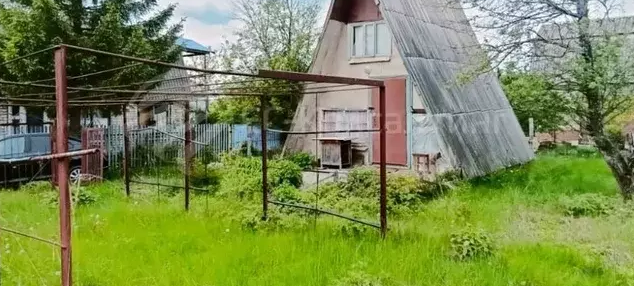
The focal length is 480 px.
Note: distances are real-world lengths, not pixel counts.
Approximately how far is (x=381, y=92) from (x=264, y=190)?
1844 millimetres

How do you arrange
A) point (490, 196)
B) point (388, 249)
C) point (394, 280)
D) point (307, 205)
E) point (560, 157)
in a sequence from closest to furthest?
1. point (394, 280)
2. point (388, 249)
3. point (307, 205)
4. point (490, 196)
5. point (560, 157)

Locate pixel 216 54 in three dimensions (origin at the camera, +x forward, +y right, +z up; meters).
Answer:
(17.54, -3.70, 3.26)

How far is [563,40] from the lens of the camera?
306 inches

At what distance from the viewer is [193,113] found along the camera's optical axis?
1441cm

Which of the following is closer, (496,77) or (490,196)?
(490,196)

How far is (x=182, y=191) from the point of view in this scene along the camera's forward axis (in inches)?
332

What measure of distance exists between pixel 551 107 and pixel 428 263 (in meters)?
5.10

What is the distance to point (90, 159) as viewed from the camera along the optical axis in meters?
10.5

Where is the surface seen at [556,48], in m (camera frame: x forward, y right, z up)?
(8.06, 4.04, 1.60)

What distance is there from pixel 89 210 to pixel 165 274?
3.29 m

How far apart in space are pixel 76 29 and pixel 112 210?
589 cm

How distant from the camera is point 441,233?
17.6 feet

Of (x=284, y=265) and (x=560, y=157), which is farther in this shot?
(x=560, y=157)

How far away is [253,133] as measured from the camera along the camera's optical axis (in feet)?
43.6

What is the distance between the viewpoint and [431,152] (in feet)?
31.3

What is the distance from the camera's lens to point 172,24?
11.7m

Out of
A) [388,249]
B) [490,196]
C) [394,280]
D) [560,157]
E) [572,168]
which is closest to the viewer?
[394,280]

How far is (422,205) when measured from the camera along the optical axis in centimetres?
731

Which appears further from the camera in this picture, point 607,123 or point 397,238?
point 607,123

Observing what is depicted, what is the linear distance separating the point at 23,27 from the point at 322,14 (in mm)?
10283

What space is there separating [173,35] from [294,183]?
16.8ft

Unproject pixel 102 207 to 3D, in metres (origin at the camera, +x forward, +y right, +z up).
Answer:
(6.93, -3.08, -0.92)
